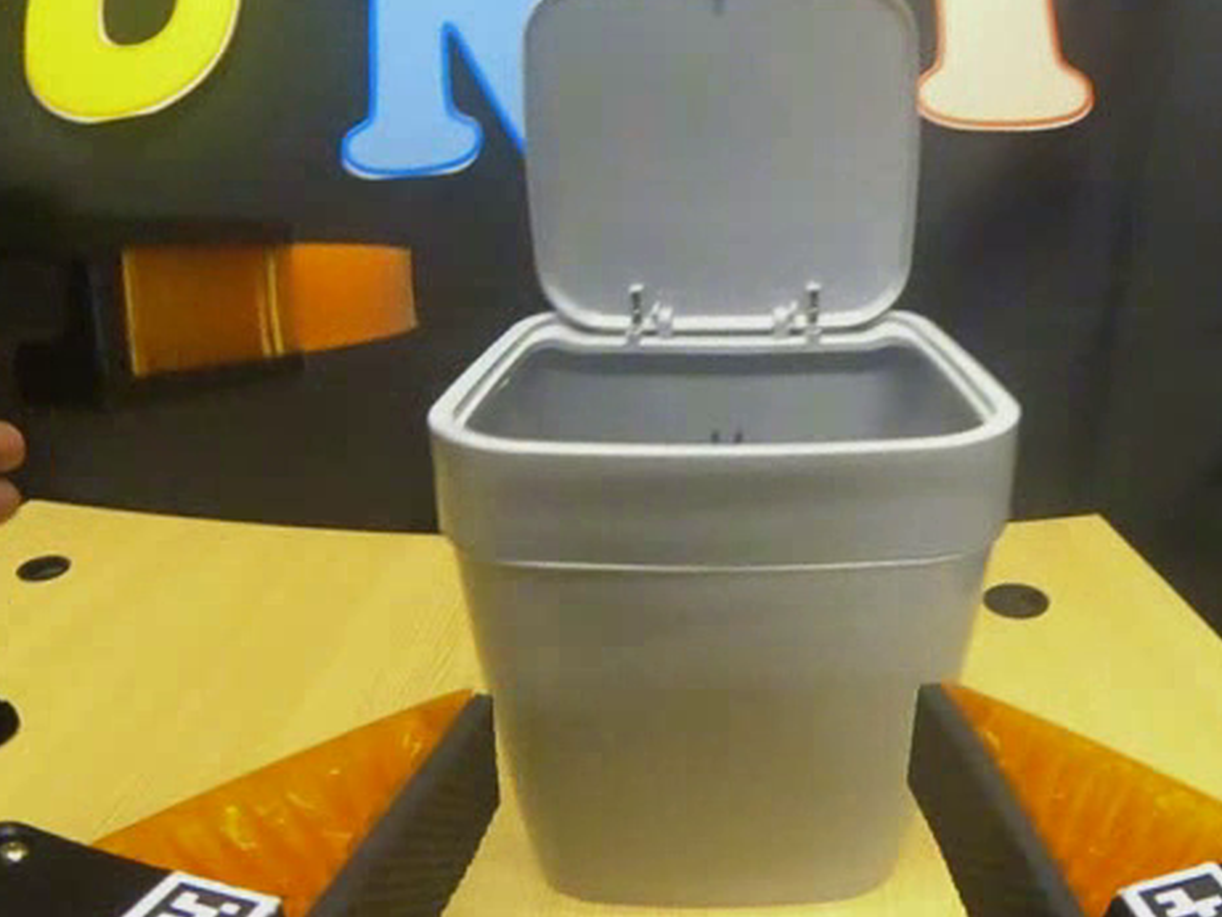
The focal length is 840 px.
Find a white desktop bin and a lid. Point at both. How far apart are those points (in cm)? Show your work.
White desktop bin: at (616, 417), depth ≈ 42.1 cm
Lid: at (722, 80), depth ≈ 37.7 cm
Offset in the image plane ≈ 18.9 cm
Depth offset = 42.1 - 37.7 = 4.4 cm
Distance = sqrt(offset in the image plane^2 + depth offset^2) = sqrt(18.9^2 + 4.4^2) = 19.4 cm
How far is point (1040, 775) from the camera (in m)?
0.108
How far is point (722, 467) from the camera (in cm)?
23.8
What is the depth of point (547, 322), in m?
0.417
